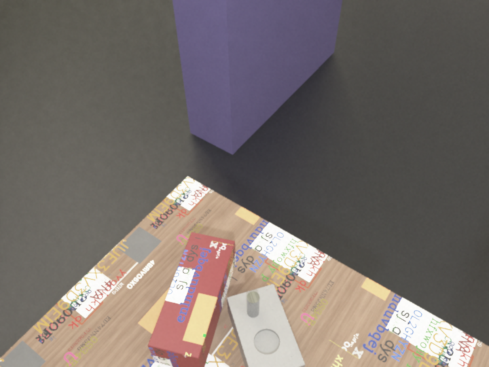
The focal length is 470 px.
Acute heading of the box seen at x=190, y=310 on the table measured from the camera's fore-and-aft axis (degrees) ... 15 deg
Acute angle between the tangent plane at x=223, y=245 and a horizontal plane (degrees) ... 0 deg
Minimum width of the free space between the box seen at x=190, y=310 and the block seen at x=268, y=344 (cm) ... 0.9 cm
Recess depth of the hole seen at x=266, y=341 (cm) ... 0.5 cm
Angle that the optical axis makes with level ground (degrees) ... 50 deg
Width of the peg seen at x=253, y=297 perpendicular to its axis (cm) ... 1.6 cm
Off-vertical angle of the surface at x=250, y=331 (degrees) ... 90 deg
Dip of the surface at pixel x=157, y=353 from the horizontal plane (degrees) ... 90 deg
